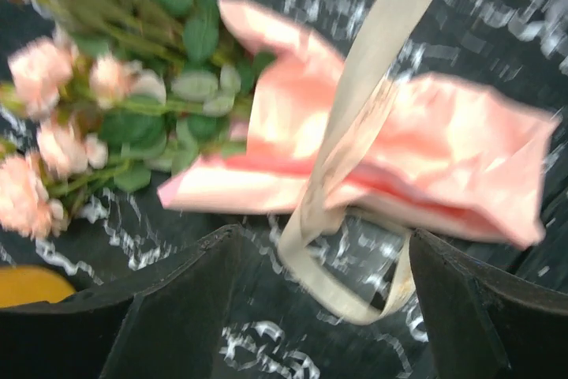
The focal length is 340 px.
With the gripper at the image centre, which of its sides is more likely to bump the yellow vase @ <31, 284>, left or right?
[A] left
[B] right
[A]
If you were moving the pink paper @ <449, 174> instead, would you move it right or left, as the camera sees it, to put it dead centre?
[A] left
[B] right
[A]
In a per-half count of items, which half's total, left or right, does the yellow vase @ <31, 284> add to?
[A] right
[B] left
[B]
